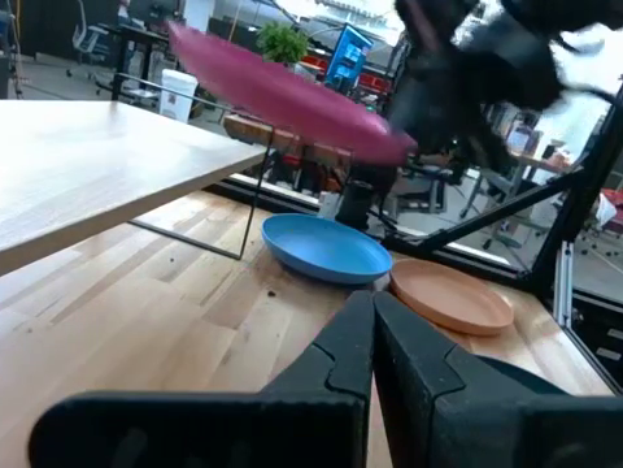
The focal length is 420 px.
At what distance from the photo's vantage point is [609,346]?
73.9cm

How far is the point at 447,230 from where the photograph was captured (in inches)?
29.07

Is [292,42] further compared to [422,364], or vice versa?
[292,42]

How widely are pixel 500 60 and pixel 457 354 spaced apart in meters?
0.32

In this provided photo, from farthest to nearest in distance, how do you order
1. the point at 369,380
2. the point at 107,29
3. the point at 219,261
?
1. the point at 107,29
2. the point at 219,261
3. the point at 369,380

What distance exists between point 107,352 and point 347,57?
259.5 centimetres

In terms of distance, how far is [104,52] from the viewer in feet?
14.57

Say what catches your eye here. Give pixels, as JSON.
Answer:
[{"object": "bare shelf board", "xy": [36, 155]}]

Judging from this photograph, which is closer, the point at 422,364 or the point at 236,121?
the point at 422,364

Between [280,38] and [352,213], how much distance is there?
1317mm

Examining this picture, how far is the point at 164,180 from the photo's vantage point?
11.96 inches

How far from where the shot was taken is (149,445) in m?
0.04

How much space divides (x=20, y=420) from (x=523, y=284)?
2.415 feet

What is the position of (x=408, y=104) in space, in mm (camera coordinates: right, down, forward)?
(82, -109, 352)

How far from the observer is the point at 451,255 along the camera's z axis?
758 mm

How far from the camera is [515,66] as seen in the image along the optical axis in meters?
0.30

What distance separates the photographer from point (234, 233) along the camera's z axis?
2.073 feet

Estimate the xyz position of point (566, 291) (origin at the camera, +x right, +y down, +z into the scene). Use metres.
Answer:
(0.435, 0.099, 0.686)
